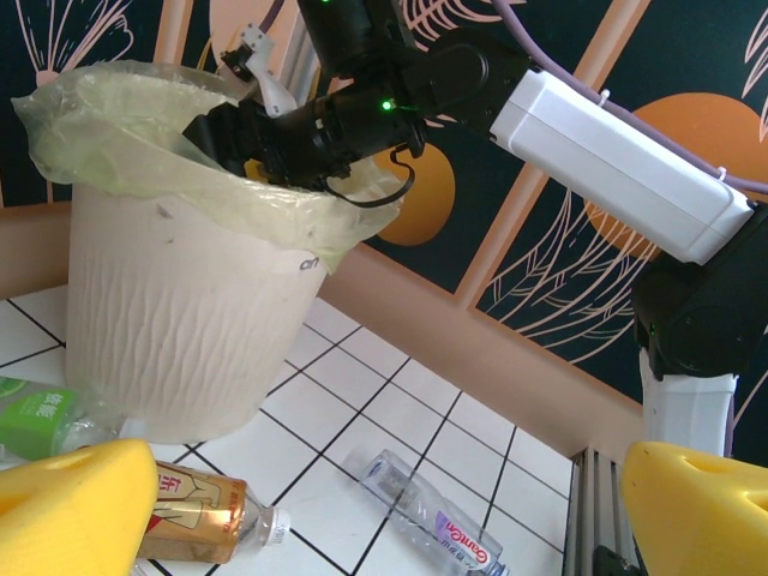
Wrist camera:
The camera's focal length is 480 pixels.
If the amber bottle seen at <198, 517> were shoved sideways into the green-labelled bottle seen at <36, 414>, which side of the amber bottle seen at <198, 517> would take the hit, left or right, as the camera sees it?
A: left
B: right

A

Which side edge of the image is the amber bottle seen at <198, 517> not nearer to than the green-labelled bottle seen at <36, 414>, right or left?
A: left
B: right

A

